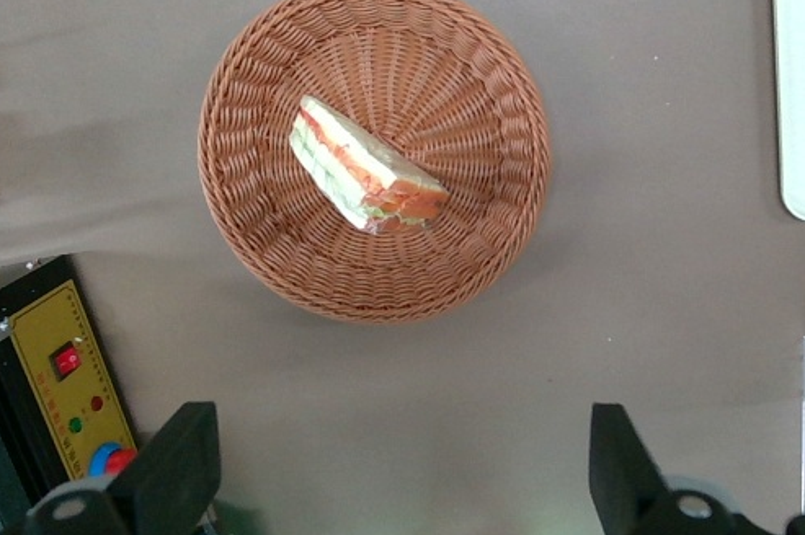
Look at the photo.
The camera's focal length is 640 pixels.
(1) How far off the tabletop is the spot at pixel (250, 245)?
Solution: about 52 mm
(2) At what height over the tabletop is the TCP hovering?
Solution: about 434 mm
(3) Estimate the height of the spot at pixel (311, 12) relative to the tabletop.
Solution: about 45 mm
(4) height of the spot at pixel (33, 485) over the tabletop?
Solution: about 140 mm
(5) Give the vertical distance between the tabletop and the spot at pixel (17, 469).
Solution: about 145 mm
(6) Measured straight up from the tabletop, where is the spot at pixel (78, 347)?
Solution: about 44 mm
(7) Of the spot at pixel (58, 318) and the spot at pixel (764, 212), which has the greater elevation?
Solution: the spot at pixel (58, 318)
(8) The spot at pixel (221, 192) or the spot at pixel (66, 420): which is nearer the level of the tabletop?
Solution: the spot at pixel (221, 192)
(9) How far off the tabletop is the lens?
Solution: about 579 mm
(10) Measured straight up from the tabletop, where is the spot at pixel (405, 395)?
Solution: about 0 mm
